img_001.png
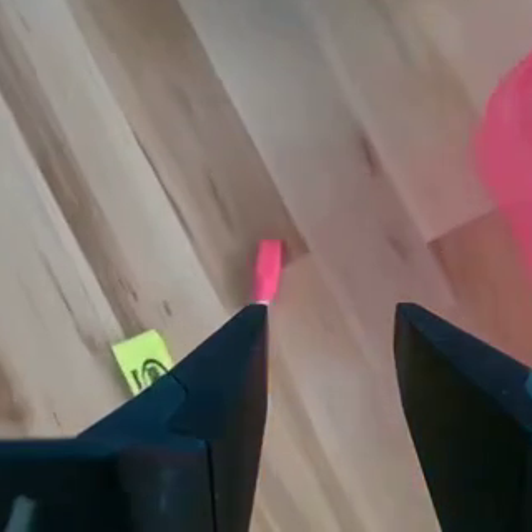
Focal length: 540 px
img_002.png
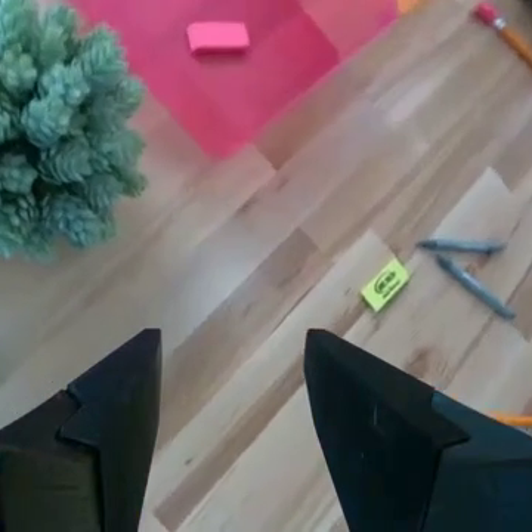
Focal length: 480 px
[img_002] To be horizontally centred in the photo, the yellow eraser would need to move left.
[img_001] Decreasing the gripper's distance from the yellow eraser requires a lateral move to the left.
